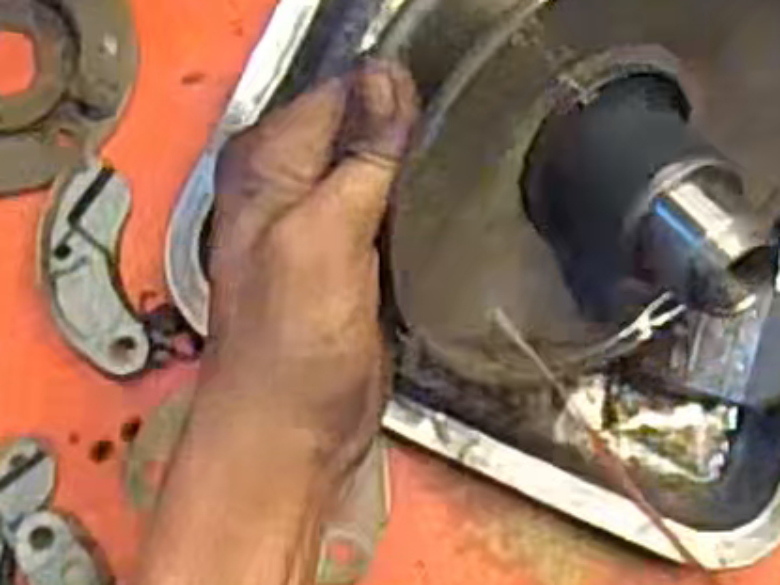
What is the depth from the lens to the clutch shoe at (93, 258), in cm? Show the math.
Edges: (84, 169), (115, 380)
Actual size across the line of sight ≈ 8.4 cm
Size in pixels = √((115 − 84)² + (380 − 169)²) = 213 px
Focal length ≈ 1320 px
Depth = focal length × actual size ÷ size in pixels = 1320 × 8.4 ÷ 213 = 52.1 cm
